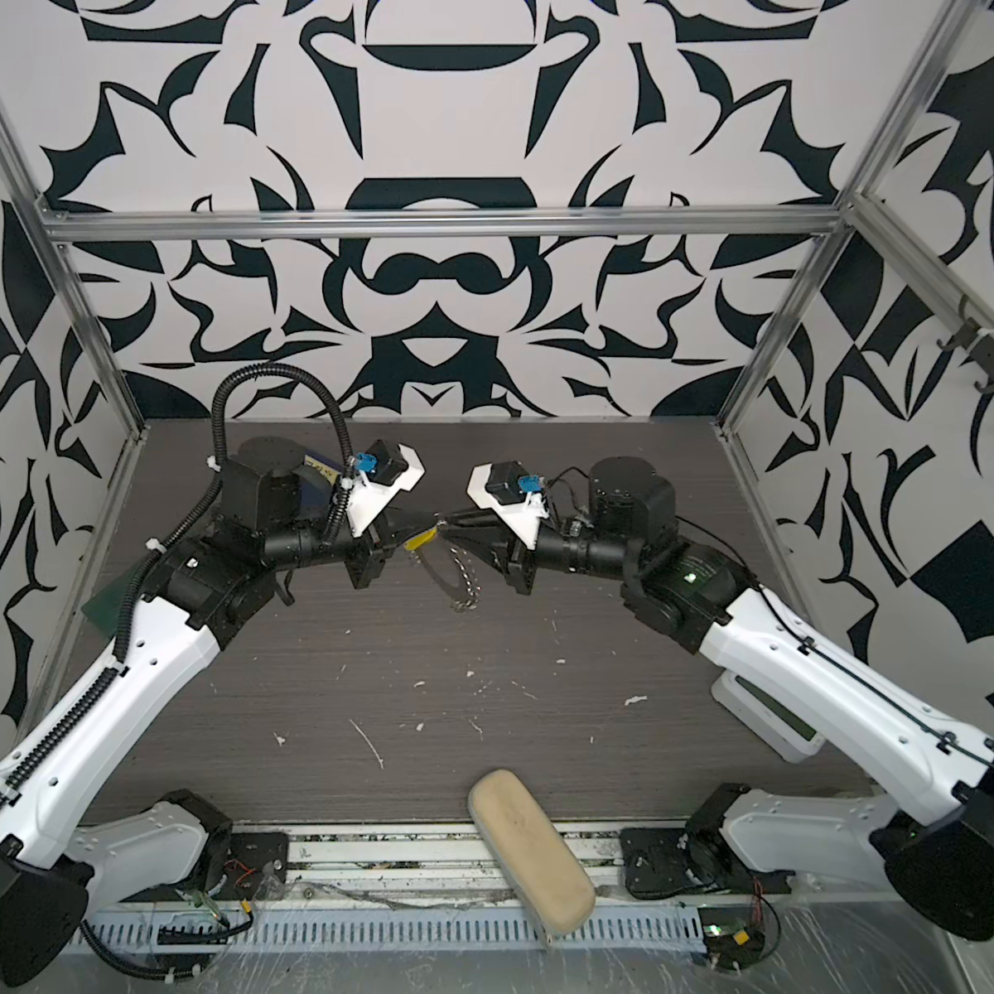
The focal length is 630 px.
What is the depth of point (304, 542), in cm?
57.2
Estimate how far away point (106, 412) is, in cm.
117.9
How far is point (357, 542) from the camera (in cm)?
59.4
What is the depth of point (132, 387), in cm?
120.7
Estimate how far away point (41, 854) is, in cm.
40.2
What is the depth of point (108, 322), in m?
1.103
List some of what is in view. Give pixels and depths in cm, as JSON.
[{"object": "beige glasses case", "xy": [558, 892], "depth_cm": 70.2}]
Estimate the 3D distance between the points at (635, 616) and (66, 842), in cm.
49.7
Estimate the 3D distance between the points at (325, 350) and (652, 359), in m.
0.609
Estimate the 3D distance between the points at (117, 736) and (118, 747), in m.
0.029
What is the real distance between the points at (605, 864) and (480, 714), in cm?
22.8
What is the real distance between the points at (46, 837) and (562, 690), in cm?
68.6
